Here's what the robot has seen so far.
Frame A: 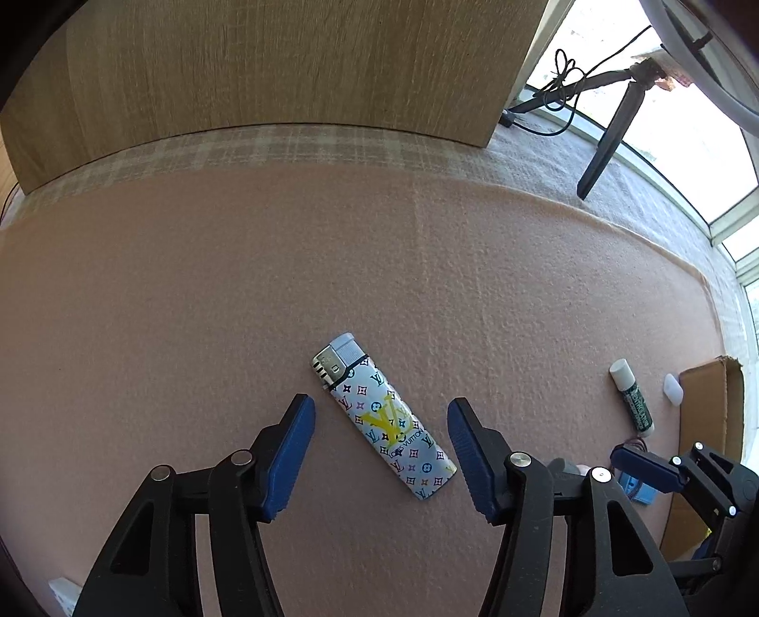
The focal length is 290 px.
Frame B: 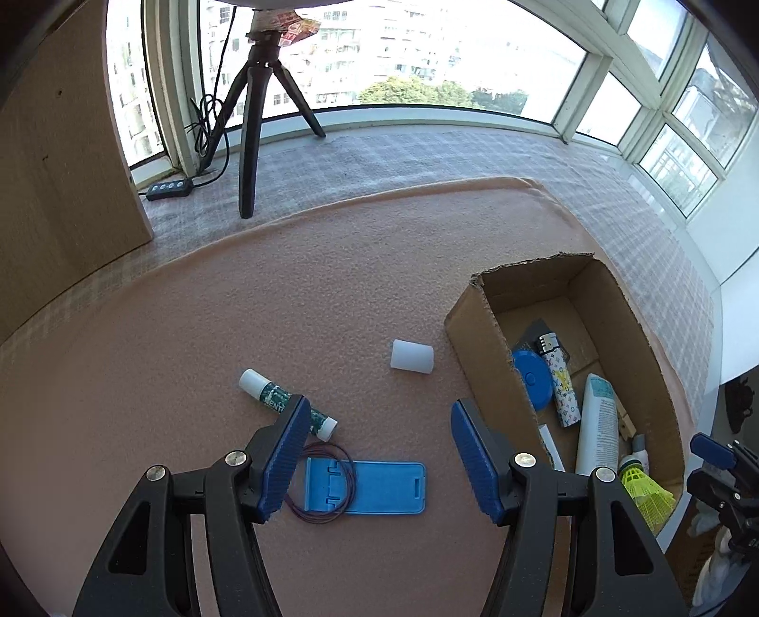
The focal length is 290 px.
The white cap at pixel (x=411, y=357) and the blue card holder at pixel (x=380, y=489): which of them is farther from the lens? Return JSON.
{"estimate": "white cap"}

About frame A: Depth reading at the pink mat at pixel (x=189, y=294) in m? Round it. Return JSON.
{"estimate_m": 0.13}

